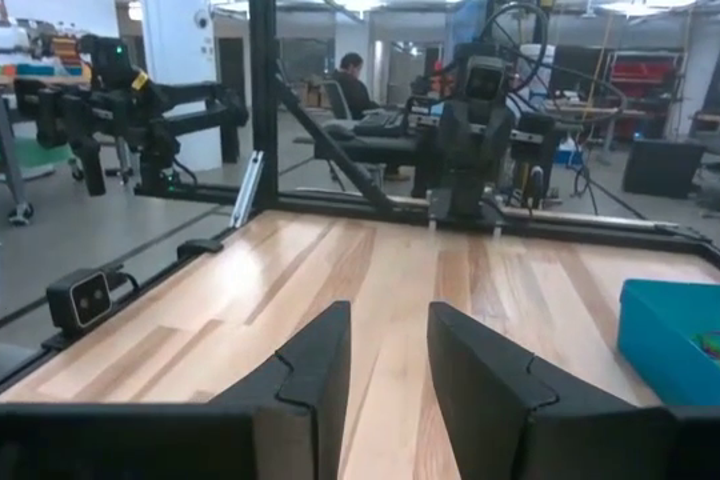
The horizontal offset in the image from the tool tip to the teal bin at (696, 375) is 24.4 cm right.
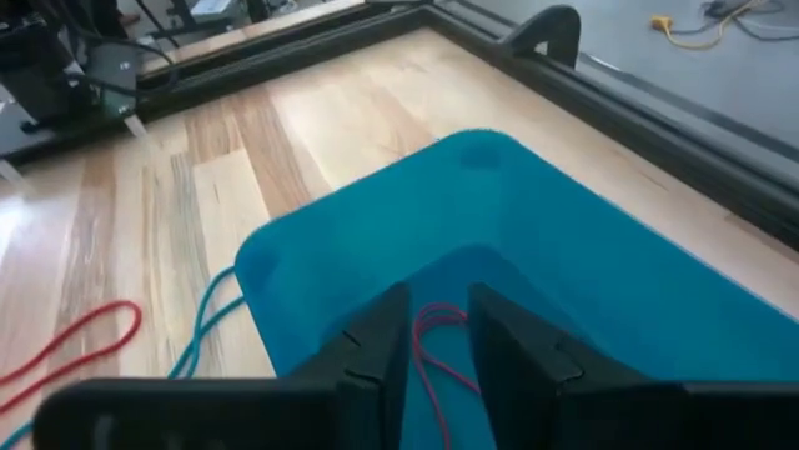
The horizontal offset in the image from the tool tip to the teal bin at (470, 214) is 2.5 cm right.
